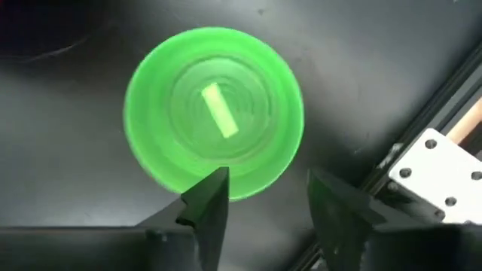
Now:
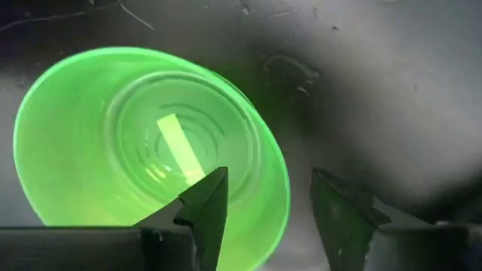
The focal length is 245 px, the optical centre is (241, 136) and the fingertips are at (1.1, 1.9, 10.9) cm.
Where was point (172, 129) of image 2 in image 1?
[212, 96]
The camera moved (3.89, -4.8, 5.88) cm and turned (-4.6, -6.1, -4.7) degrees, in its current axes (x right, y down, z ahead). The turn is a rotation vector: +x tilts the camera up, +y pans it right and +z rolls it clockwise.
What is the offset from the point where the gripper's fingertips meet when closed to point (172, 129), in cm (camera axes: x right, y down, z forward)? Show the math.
Match in image 1: (212, 96)
Lens distortion: small
Corrected for the turn = (212, 96) rotated by (4.6, 6.1, 4.7) degrees = (242, 75)
Shift in x = 242 - 172 = 70 px
Pixels from centre = 242 - 241 = 1 px
Depth = (focal length * move right - pixels from centre * move ahead) / shift = (245 * 3.89 - 1 * 5.88) / 70 = (953.05 - 5.88) / 70 = 947.17 / 70 = 13.5 cm
Right of the camera = (x - centre x) * depth / focal length = (172 - 241) * 13.5 / 245 = -3.8 cm
Down from the camera = (y - centre y) * depth / focal length = (129 - 136) * 13.5 / 245 = -0.4 cm
Offset = (right, down, depth) - fingertips = (-3.8, -0.4, 13.5) - (1.1, 1.9, 10.9) = (-4.9, -2.3, 2.6) cm
If I closed now, would that point be between the fingertips? no
